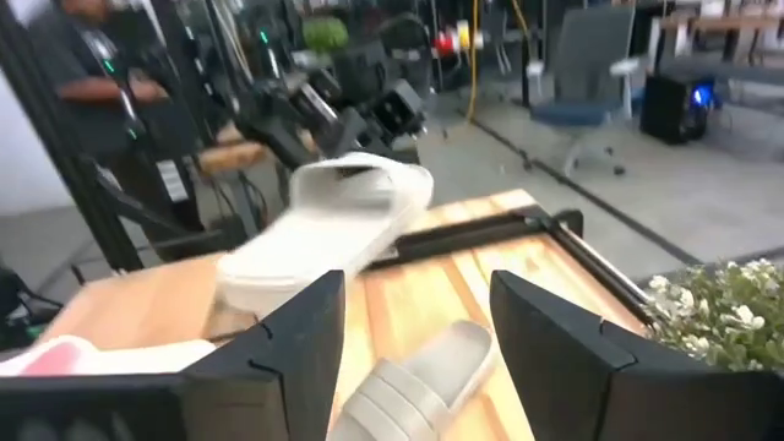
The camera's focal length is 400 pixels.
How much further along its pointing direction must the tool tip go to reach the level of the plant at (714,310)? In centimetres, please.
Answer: approximately 13 centimetres
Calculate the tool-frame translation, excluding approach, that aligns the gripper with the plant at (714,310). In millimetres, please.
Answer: right 212 millimetres and down 99 millimetres
